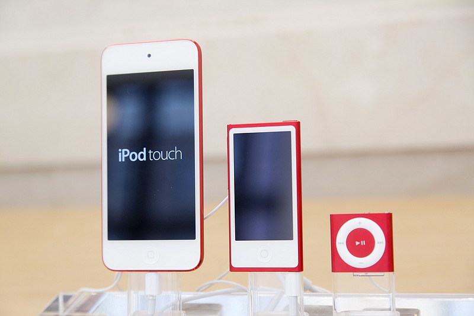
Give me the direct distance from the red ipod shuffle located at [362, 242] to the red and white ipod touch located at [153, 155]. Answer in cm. The direct distance between the red ipod shuffle located at [362, 242] and the red and white ipod touch located at [153, 155] works out to 11.8 cm.
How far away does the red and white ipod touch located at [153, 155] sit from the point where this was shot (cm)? The red and white ipod touch located at [153, 155] is at a depth of 42.6 cm.
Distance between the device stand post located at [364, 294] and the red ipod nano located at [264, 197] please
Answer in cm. The straight-line distance between the device stand post located at [364, 294] and the red ipod nano located at [264, 197] is 7.1 cm.
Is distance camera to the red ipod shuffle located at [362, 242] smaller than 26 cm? No
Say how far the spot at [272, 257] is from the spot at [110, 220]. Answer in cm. The distance from the spot at [272, 257] to the spot at [110, 220] is 9.1 cm.
